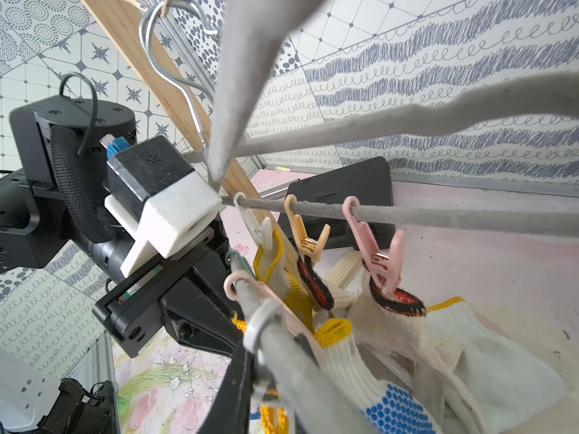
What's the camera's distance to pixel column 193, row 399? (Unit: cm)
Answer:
43.1 centimetres.
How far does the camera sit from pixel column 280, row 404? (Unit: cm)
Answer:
9.1 centimetres.
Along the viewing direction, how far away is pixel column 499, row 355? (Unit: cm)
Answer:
27.3 centimetres.
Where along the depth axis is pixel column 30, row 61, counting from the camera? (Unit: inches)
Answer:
20.0 inches.
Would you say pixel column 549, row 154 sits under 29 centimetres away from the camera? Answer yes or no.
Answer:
No.
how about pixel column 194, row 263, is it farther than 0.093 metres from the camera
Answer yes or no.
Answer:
Yes.
